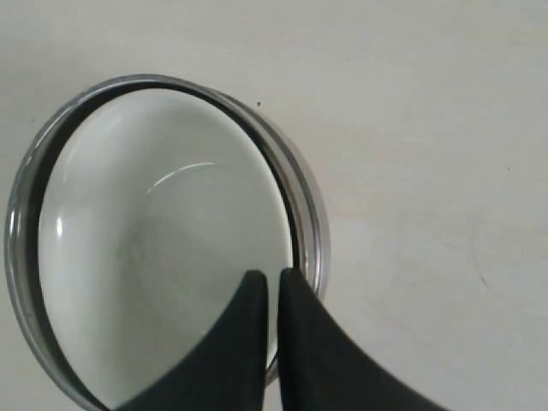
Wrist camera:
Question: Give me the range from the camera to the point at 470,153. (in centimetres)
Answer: Maybe 19.7cm.

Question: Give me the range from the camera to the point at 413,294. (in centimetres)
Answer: Maybe 20.5cm.

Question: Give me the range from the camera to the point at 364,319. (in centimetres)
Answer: Maybe 21.3cm.

